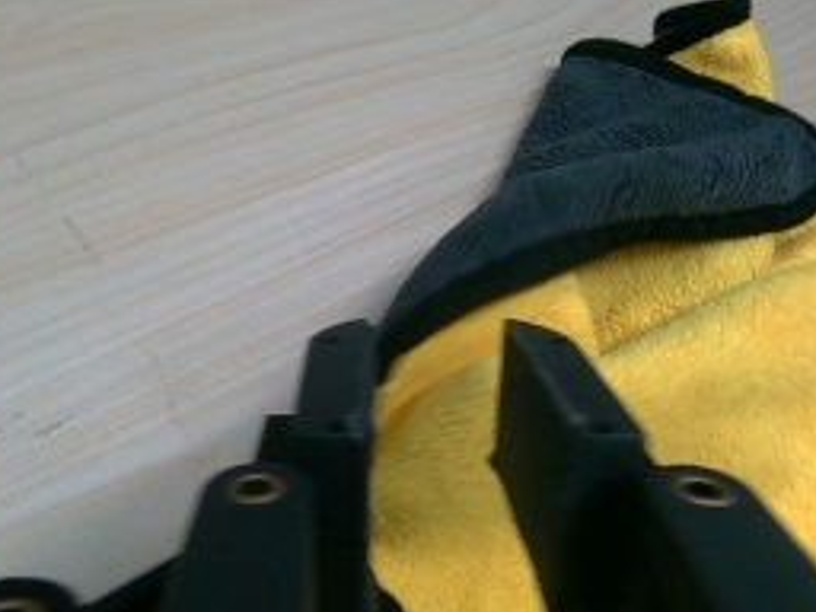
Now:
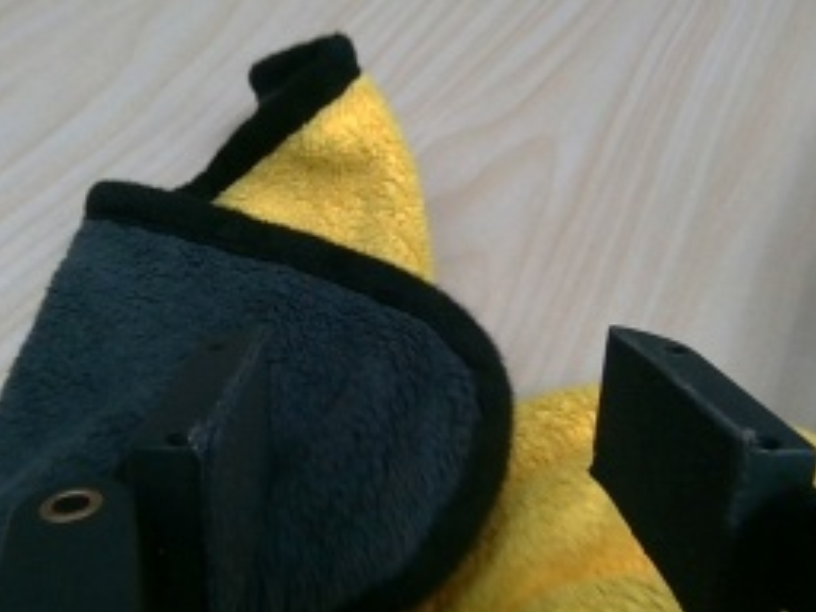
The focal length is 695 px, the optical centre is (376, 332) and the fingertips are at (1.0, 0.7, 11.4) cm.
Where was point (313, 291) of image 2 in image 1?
[724, 104]
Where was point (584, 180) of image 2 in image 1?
out of view
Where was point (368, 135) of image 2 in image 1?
[749, 50]
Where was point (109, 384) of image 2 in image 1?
[601, 121]
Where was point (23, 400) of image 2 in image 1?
[547, 122]
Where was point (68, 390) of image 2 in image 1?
[575, 122]
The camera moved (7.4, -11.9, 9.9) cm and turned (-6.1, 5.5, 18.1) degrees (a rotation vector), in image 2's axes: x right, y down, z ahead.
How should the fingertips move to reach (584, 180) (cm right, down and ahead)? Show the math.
In image 1: out of view, so can't triangulate
Depth by eye: about 21.5 cm
Right of the camera = (x - centre x) * depth / focal length = (584 - 376) * 21.5 / 695 = 6.4 cm
Down from the camera = (y - centre y) * depth / focal length = (180 - 332) * 21.5 / 695 = -4.7 cm
Offset = (right, down, depth) - fingertips = (6.4, -4.7, 21.5) - (1.0, 0.7, 11.4) = (5.4, -5.4, 10.1) cm
Between the fingers? no
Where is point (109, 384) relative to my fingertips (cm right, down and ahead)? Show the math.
In image 1: (601, 121)
Lens distortion: small
Corrected for the turn = (601, 121) rotated by (6.1, -5.5, -18.1) degrees = (449, -8)
Shift in y = -8 - 384 = -392 px
Pixels from centre = -8 - 332 = -340 px
Depth = (focal length * move down - pixels from centre * move ahead) / shift = (695 * (-11.9) - (-340) * 9.9) / (-392) = (-8270.5 - (-3366)) / (-392) = -4904.5 / (-392) = 12.5 cm
Right of the camera = (x - centre x) * depth / focal length = (109 - 376) * 12.5 / 695 = -4.8 cm
Down from the camera = (y - centre y) * depth / focal length = (384 - 332) * 12.5 / 695 = 0.9 cm
Offset = (right, down, depth) - fingertips = (-4.8, 0.9, 12.5) - (1.0, 0.7, 11.4) = (-5.8, 0.2, 1.1) cm
Between the fingers? no
